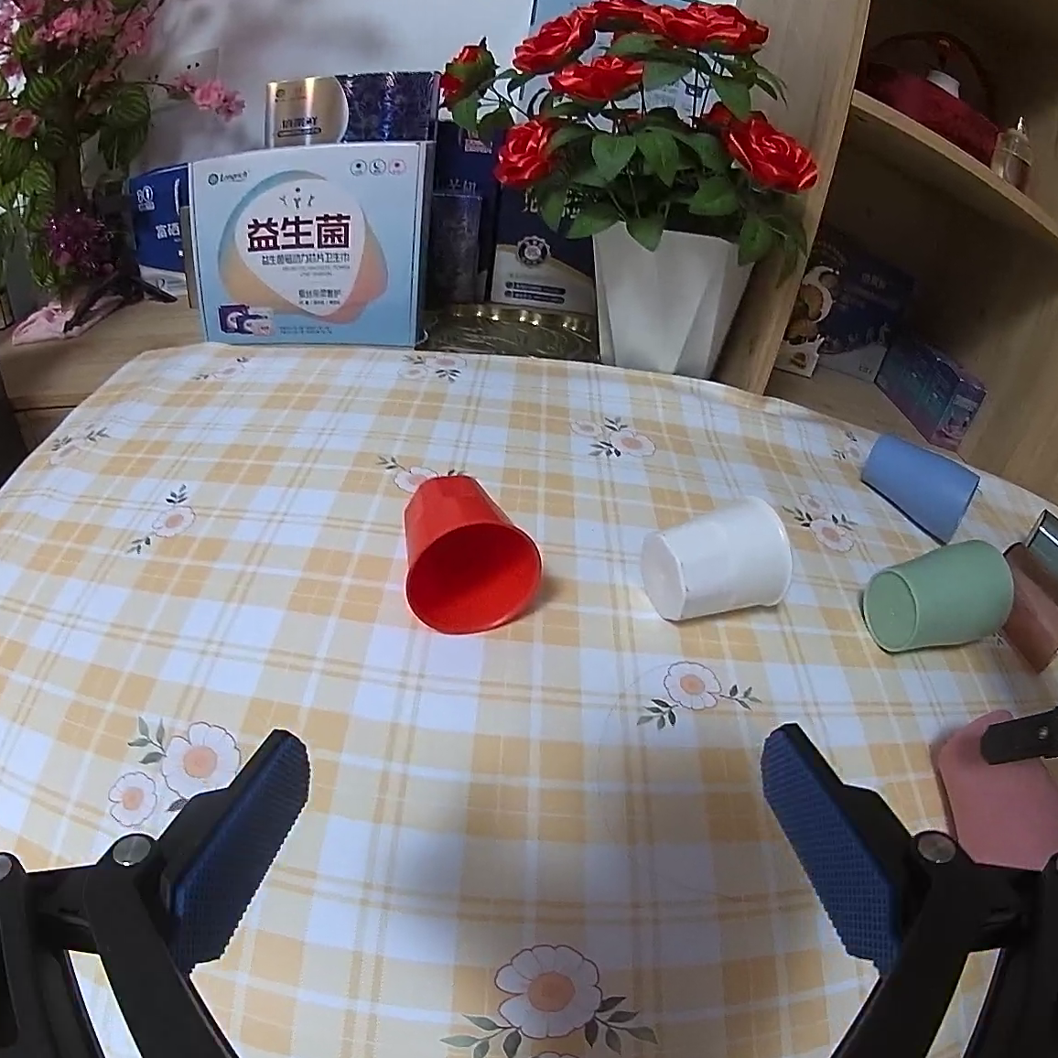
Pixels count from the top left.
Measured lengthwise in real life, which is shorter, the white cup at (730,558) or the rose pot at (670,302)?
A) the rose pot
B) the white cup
B
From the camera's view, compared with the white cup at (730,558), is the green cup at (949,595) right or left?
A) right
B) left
A
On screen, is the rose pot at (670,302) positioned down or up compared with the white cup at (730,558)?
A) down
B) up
B
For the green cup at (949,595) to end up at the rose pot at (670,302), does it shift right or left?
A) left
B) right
A
